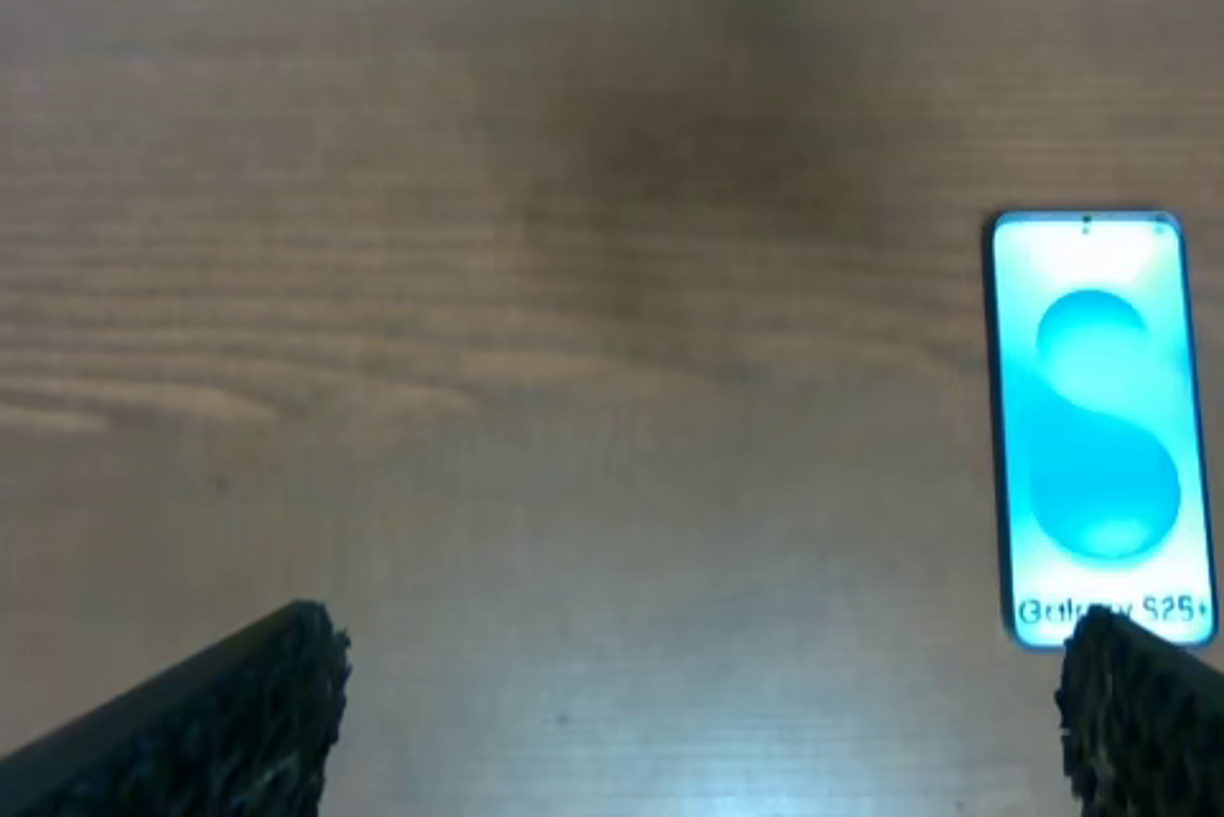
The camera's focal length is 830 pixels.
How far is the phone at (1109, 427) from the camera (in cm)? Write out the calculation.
True size ≈ 7.6 cm
Opposite edges: (996, 434), (1199, 423)
Apparent size = sqrt((1199 - 996)^2 + (434 - 423)^2) = 203 px
Depth = focal length * true size / apparent size = 830 * 7.6 / 203 = 31.1 cm
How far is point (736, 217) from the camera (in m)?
0.316
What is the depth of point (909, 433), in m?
0.306
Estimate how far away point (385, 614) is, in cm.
29.0
